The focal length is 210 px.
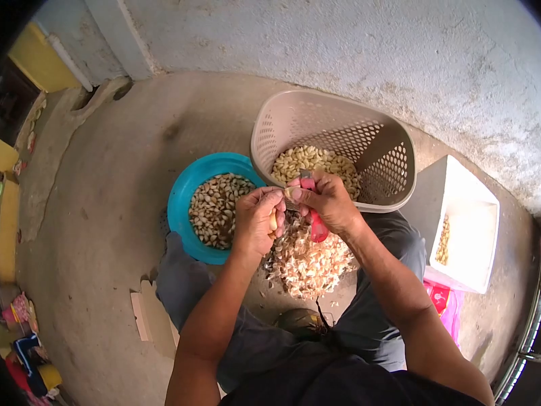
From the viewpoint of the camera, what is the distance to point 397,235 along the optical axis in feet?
1.251

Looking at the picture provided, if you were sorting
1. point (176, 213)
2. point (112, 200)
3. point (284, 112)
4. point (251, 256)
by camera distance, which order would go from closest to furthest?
1. point (251, 256)
2. point (284, 112)
3. point (176, 213)
4. point (112, 200)

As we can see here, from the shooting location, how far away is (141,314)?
2.692ft

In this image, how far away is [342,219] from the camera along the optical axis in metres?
0.320

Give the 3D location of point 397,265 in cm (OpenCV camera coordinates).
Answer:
(22.3, 10.9, 30.3)

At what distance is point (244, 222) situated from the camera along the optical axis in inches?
13.28

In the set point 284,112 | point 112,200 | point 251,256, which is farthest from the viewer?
point 112,200

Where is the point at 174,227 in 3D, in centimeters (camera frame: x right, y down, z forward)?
(-35.8, 8.5, 70.6)

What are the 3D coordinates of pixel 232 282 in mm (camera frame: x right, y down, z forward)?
(-64, 130, 323)

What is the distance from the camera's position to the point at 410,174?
0.479 meters

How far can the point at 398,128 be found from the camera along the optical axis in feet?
1.660

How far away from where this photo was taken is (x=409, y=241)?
356mm

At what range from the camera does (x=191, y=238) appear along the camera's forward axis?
71.9 cm

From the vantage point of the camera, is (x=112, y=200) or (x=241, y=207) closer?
(x=241, y=207)

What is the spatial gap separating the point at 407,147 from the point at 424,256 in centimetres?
33.3

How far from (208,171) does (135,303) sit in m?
0.799

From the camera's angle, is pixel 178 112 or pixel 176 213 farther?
pixel 178 112

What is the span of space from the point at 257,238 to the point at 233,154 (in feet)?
1.823

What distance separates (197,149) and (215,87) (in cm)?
40.6

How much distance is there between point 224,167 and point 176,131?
408mm

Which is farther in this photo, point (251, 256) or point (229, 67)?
point (229, 67)

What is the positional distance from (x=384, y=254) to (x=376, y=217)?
0.938 ft

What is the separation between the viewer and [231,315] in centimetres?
31.6
